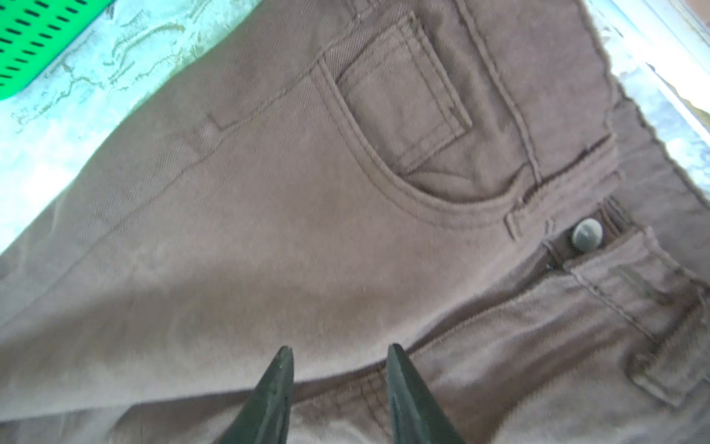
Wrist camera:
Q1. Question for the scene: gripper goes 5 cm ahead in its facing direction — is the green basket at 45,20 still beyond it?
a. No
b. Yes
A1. b

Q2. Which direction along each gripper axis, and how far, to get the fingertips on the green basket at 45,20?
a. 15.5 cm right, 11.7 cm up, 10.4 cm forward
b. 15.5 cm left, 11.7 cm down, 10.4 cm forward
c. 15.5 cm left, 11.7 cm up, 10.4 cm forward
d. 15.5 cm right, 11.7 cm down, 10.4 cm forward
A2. c

